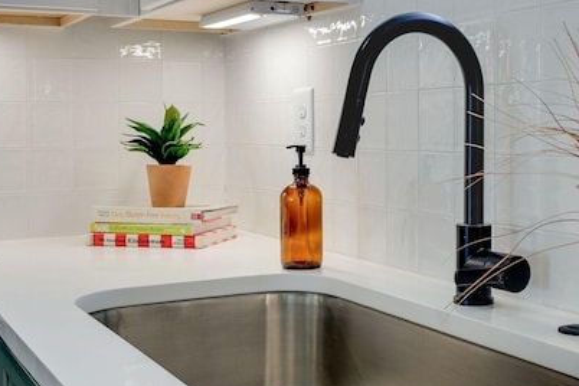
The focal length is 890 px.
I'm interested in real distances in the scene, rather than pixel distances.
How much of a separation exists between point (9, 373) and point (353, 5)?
2.99 feet

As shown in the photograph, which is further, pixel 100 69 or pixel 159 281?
pixel 100 69

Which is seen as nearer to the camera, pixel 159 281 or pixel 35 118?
pixel 159 281

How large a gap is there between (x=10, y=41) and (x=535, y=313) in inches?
54.9

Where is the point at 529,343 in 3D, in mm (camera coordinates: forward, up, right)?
(1067, -183, 292)

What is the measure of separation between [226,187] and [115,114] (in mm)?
330

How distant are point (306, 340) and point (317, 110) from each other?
0.54 meters

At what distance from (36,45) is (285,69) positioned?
0.59 m

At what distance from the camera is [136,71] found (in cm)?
221

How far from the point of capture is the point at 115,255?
1.82 m

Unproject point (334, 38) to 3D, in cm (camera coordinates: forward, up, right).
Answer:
(179, 31, 9)

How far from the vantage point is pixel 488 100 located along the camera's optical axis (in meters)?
1.35

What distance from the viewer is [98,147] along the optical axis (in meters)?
2.18

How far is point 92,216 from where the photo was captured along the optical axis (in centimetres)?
207

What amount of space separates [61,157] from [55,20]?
316 millimetres

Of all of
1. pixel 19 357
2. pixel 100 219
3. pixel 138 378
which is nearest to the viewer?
pixel 138 378

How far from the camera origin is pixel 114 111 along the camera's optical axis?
2188 mm

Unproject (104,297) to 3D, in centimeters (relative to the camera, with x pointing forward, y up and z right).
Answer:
(144, -17, -29)

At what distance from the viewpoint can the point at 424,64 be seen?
152 centimetres

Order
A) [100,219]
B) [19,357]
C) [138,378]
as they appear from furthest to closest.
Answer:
[100,219], [19,357], [138,378]

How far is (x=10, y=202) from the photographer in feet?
6.88

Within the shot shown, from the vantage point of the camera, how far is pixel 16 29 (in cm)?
207
